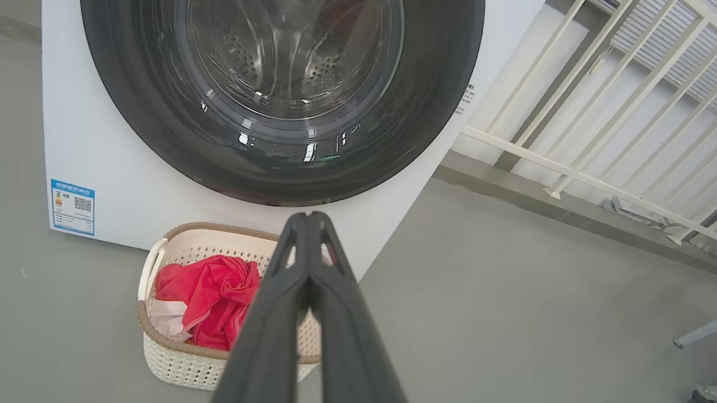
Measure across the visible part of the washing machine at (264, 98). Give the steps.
Physical size ≈ 63.9 cm
Edge pixels: (43, 98), (480, 98)
Size in the image = 480 − 43 = 437 px
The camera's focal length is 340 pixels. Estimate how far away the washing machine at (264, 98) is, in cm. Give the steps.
Distance from the camera = focal length × physical size / size in the image = 340 × 63.9 / 437 = 49.7 cm
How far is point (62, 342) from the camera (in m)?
0.486
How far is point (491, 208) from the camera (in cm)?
156.3
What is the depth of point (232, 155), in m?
0.509
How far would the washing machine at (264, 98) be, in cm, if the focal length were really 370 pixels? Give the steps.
Distance from the camera = focal length × physical size / size in the image = 370 × 63.9 / 437 = 54.1 cm
